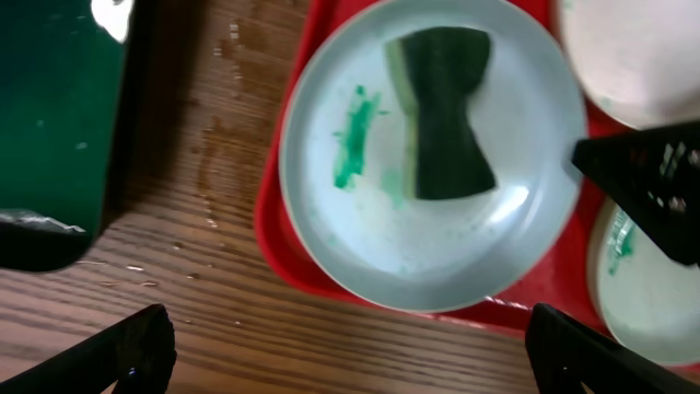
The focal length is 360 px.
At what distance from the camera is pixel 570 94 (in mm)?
208

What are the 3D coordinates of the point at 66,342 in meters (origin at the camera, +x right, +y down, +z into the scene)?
(-0.168, 0.085, 0.207)

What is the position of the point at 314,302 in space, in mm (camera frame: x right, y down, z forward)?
(-23, 68, 230)

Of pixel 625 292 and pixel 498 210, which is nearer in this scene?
pixel 498 210

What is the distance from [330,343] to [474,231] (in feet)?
0.40

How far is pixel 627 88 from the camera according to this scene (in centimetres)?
23.2

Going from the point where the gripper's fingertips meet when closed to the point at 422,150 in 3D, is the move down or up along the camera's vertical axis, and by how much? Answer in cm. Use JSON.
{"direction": "up", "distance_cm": 5.9}

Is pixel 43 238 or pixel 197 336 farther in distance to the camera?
pixel 197 336

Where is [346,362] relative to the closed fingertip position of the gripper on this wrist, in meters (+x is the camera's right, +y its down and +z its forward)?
(-0.002, 0.080, 0.148)

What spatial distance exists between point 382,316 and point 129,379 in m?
0.18

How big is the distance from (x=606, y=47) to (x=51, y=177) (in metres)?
0.33

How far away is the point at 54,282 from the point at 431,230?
223 mm

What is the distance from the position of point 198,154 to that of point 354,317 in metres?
0.14

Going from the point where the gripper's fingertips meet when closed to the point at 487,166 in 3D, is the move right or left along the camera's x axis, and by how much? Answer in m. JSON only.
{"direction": "right", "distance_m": 0.076}

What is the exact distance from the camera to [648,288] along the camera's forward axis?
0.27m

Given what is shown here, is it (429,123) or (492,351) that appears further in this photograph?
(492,351)

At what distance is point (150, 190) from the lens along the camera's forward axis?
0.650 ft

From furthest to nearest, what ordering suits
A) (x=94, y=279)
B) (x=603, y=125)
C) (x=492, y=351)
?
(x=492, y=351), (x=603, y=125), (x=94, y=279)

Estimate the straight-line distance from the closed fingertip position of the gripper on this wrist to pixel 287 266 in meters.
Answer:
0.12

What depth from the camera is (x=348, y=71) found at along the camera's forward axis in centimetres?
19.7

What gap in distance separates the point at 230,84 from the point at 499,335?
9.87 inches

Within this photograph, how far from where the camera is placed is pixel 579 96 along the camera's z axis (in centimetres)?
20.6

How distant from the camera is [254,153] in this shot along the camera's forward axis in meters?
0.20

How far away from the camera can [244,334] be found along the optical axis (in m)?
0.23

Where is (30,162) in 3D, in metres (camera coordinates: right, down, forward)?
(-0.165, -0.018, 0.181)

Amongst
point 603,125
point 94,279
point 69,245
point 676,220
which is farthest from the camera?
point 603,125

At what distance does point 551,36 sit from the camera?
21.8 centimetres
